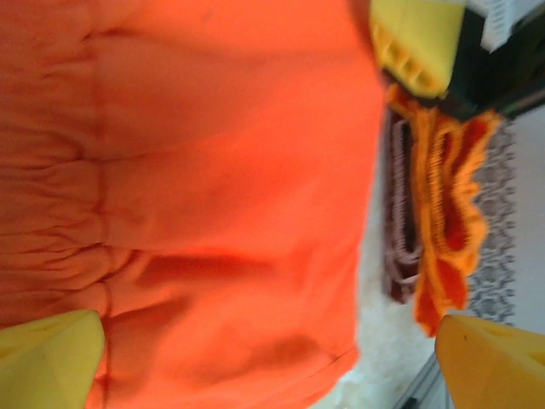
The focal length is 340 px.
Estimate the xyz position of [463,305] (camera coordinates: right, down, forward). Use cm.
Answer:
(20.1, 10.0, 33.9)

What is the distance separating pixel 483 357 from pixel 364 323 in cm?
29.6

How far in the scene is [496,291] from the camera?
1.937ft

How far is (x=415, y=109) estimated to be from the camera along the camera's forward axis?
1.171 feet

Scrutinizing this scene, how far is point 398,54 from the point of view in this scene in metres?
0.19

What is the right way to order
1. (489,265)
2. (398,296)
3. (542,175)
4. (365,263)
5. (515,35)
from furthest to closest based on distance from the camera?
(489,265), (542,175), (398,296), (365,263), (515,35)

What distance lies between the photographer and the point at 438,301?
14.01 inches

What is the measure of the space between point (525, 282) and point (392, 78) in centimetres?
55.0

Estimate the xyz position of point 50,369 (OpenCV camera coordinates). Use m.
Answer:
(-0.048, 0.036, 0.074)

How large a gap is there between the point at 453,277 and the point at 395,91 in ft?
0.69

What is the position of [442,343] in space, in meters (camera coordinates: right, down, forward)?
(0.049, 0.038, 0.093)

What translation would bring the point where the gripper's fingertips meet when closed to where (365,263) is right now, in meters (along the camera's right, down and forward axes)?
(0.103, 0.025, 0.258)

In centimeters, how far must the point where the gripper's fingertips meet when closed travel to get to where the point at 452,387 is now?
5.1

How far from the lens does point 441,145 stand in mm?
360

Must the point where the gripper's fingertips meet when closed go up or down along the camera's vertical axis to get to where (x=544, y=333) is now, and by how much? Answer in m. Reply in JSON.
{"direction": "down", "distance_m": 0.175}

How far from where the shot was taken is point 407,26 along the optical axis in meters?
0.18

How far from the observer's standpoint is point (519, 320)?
570mm

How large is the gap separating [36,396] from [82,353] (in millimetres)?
16

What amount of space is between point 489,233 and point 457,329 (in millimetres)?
622

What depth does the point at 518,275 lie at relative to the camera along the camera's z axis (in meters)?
0.57

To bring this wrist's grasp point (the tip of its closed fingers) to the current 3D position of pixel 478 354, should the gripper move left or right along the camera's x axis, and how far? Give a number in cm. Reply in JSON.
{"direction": "right", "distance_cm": 4.8}

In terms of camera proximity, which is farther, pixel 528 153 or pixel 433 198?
pixel 528 153

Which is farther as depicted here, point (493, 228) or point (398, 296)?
point (493, 228)

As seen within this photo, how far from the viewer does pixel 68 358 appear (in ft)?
0.26

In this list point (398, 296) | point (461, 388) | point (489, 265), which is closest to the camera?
point (461, 388)

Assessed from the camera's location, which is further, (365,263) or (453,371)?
(365,263)

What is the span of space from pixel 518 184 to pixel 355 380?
0.47 meters
